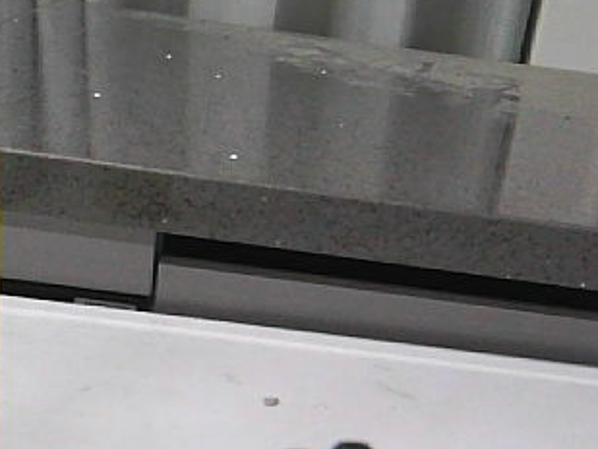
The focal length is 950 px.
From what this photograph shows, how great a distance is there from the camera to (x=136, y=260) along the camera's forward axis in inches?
23.67

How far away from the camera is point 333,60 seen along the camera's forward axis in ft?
3.302

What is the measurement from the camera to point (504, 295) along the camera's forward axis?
61.1cm

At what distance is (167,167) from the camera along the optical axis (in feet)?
1.876

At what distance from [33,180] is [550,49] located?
76.1cm

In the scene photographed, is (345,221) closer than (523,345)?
Yes

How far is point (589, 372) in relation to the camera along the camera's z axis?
0.599m

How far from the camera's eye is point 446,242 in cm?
57.3

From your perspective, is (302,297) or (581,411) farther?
(302,297)

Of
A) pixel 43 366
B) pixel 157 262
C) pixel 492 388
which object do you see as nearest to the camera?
pixel 43 366

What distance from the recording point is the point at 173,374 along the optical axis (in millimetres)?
534

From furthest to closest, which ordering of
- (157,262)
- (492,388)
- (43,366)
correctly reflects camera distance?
(157,262)
(492,388)
(43,366)

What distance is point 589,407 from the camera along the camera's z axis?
0.555 metres

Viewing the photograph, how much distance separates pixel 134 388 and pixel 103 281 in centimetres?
11.1

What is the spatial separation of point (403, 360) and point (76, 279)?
0.697 feet

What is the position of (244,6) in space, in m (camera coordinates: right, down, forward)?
(-0.065, -0.263, 1.169)

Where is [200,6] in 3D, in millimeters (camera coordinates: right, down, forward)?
(-122, -269, 1197)

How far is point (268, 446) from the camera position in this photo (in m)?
0.477

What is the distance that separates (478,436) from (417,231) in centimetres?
12.9

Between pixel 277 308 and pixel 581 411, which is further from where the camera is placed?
pixel 277 308

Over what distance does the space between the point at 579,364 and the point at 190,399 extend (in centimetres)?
26.0

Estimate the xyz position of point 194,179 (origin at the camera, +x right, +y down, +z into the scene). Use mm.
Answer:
(-62, -27, 565)

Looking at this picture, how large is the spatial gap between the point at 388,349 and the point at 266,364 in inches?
3.30
